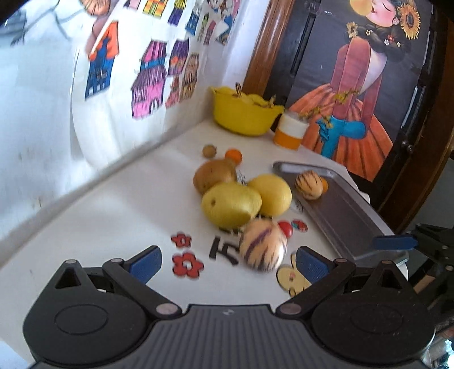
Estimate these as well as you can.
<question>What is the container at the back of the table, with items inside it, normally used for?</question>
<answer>Holding items</answer>
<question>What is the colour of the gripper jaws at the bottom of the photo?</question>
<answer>The gripper jaws are black.</answer>
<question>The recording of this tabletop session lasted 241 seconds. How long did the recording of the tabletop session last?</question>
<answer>The recording lasted 241 seconds.</answer>
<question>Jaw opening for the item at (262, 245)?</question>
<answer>4.7 centimeters</answer>
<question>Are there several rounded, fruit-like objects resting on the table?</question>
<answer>Yes, there are several.</answer>
